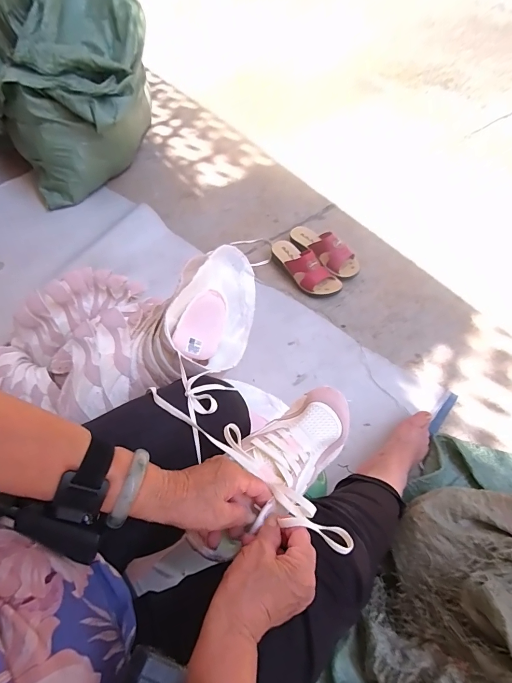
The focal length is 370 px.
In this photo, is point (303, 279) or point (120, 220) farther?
point (120, 220)

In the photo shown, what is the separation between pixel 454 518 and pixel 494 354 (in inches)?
17.67

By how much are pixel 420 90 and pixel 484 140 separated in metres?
0.355

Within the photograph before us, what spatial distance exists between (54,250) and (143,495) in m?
1.057

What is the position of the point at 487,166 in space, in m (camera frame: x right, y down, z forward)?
(0.824, -0.617, 1.399)

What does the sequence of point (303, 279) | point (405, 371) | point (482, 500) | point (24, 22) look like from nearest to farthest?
point (482, 500) < point (405, 371) < point (303, 279) < point (24, 22)

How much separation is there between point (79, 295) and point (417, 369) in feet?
2.534

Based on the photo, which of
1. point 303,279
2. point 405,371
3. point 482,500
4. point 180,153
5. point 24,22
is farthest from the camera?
point 180,153

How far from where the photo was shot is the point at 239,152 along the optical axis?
133.9cm

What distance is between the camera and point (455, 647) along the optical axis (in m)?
0.460

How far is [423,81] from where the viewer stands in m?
1.574

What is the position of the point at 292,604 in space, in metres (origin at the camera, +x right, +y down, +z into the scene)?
(0.029, 0.212, 0.281)

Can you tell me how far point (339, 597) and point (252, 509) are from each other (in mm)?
113

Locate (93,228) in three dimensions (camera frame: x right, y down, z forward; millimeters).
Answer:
(-510, -348, 1151)

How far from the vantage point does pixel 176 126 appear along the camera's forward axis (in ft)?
4.809

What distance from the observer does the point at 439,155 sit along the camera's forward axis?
152.2 cm

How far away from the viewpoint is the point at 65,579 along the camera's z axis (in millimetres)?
275

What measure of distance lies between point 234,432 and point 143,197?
42.05 inches

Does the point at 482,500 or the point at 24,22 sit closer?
the point at 482,500

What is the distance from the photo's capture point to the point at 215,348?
611mm

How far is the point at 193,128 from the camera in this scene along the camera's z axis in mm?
1433

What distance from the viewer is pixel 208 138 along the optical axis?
140.8cm

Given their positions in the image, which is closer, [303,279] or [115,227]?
[303,279]
